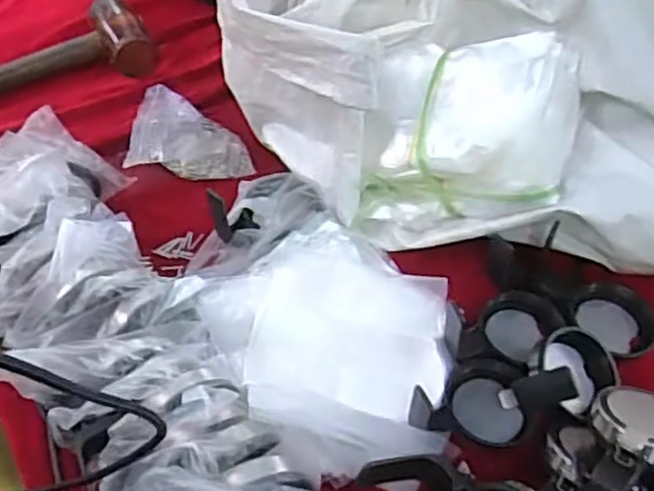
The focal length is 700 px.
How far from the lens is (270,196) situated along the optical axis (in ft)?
2.09

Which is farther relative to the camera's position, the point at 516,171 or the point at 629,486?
the point at 516,171

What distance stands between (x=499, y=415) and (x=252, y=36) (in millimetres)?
385

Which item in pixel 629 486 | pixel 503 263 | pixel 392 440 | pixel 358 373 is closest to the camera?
pixel 629 486

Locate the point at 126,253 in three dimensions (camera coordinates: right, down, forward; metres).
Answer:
(-0.164, 0.007, 0.571)

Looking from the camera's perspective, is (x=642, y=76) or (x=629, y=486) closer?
(x=629, y=486)

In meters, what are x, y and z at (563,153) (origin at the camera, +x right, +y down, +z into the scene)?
(0.207, -0.080, 0.611)

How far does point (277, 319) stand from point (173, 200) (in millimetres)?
195

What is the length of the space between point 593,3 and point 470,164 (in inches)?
8.35

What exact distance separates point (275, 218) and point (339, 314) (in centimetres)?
10.7

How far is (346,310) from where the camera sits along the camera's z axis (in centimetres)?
57.3

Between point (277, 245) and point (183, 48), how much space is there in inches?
13.70

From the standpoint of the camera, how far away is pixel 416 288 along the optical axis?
583 millimetres

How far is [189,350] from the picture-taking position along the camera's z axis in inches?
20.12

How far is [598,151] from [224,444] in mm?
399

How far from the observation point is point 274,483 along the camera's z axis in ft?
1.43

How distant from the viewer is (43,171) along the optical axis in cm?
55.3

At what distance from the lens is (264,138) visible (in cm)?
71.8

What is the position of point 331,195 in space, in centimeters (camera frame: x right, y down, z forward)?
(0.4, -4.8, 66.4)

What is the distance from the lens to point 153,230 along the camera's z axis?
0.68 metres

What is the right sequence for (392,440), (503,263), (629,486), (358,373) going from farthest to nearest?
(503,263), (358,373), (392,440), (629,486)

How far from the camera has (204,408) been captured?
455 millimetres

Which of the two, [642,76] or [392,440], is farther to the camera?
[642,76]
